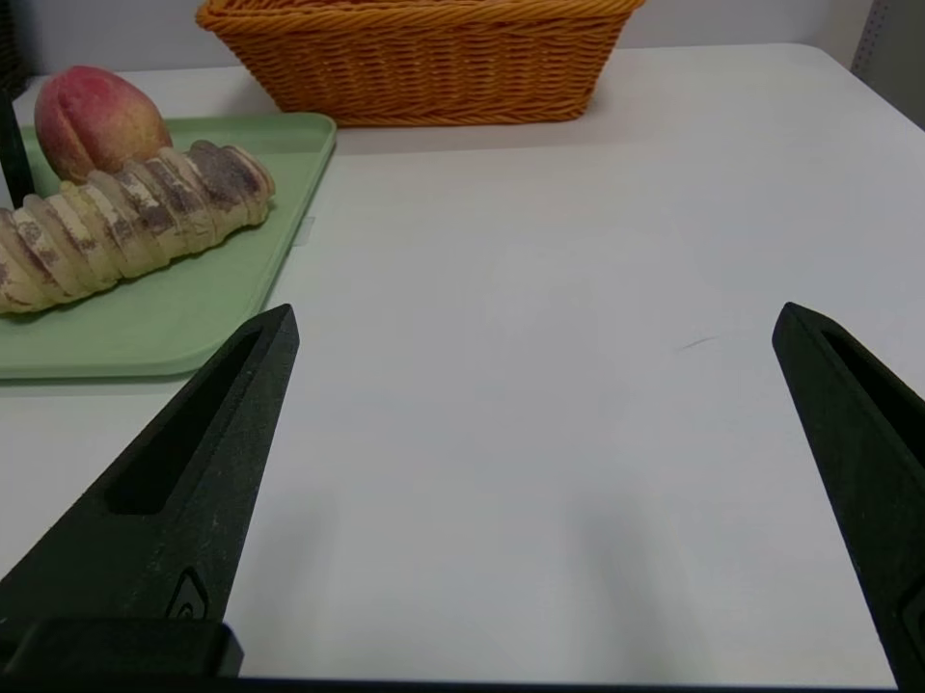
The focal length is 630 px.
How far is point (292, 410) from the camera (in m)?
0.254
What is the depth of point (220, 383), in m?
0.095
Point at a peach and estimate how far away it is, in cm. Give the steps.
Position in the image: (99, 123)
Edge pixels: (40, 142), (147, 97)
Span in pixels = sqrt((147 - 40)**2 + (142 - 97)**2) = 116 px
Actual span ~ 6.5 cm
Distance from the camera = focal length * actual span / span in pixels = 630 * 6.5 / 116 = 35.3 cm
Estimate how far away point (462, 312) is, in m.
0.296
